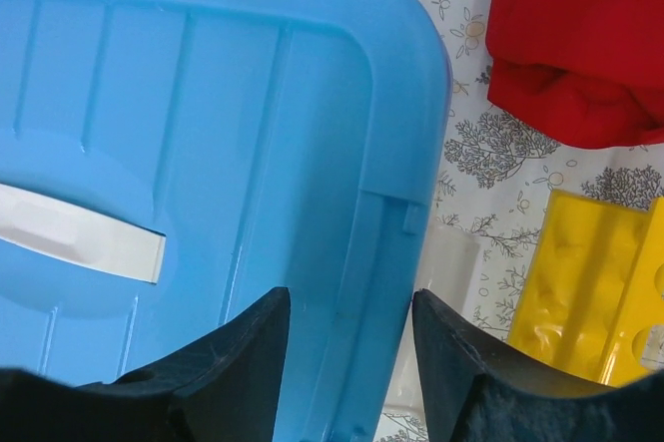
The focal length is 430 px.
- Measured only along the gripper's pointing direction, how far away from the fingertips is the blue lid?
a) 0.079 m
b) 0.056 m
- b
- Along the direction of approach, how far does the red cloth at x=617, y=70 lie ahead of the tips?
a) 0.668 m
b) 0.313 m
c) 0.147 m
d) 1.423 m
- c
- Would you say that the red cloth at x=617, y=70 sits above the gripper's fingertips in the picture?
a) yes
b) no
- a
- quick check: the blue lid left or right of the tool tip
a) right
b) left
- b
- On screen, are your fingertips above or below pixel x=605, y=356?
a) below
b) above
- b
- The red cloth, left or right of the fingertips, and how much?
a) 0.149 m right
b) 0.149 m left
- a
